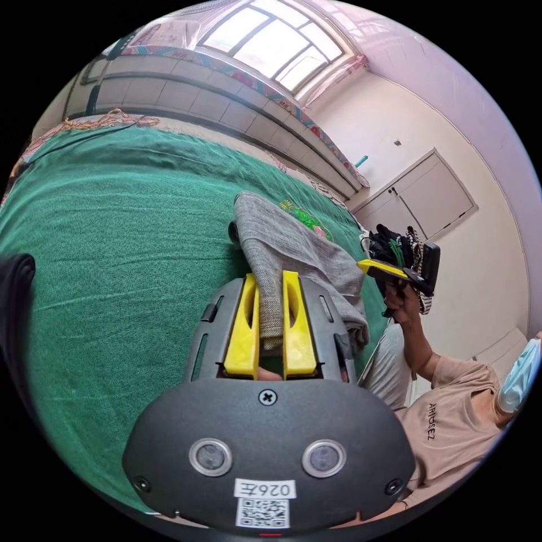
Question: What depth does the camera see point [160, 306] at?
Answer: ~8.3 in

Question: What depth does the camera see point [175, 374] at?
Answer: ~7.0 in

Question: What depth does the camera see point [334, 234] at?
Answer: ~32.5 in

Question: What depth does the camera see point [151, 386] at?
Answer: ~5.9 in

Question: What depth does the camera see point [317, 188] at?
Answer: ~45.5 in

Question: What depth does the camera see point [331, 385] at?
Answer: ~2.0 in

